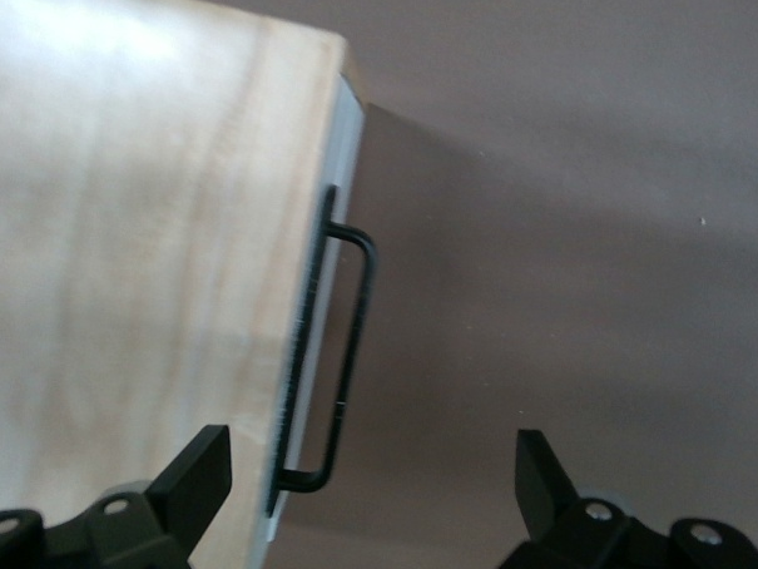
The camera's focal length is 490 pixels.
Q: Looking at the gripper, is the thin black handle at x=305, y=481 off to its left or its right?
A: left
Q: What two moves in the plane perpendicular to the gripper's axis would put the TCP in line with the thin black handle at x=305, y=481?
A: 50 millimetres to the left / 73 millimetres down
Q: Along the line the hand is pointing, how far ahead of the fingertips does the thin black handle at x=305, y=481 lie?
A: around 119 millimetres
